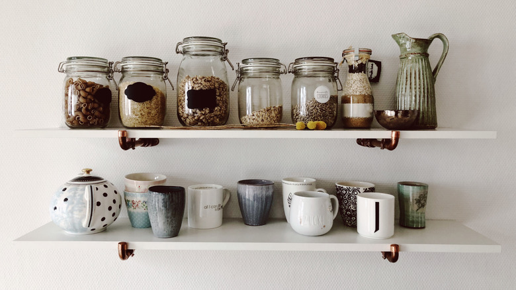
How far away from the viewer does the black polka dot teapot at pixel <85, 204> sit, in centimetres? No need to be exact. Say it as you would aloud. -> One hundred one centimetres
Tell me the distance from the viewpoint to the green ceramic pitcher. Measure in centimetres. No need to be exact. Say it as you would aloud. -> One hundred seven centimetres
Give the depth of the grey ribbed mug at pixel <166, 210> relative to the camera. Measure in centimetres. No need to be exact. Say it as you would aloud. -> One hundred centimetres
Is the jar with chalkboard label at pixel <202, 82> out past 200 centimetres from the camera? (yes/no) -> No
